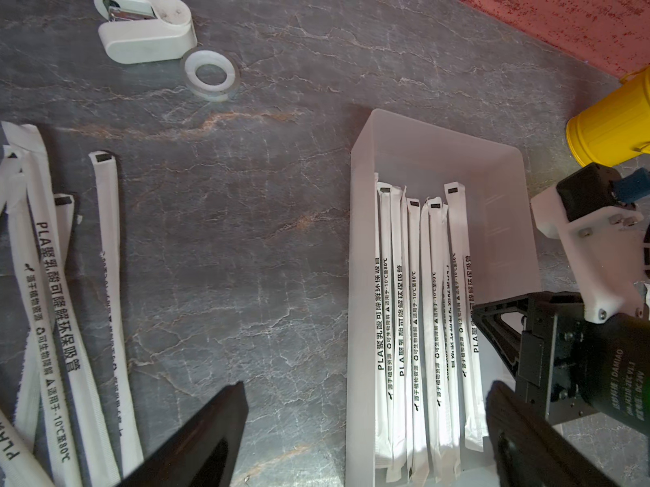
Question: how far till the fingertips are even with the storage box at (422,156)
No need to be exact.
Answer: around 0.24 m

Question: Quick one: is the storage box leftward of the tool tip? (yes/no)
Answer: no

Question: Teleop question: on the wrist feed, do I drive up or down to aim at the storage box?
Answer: up

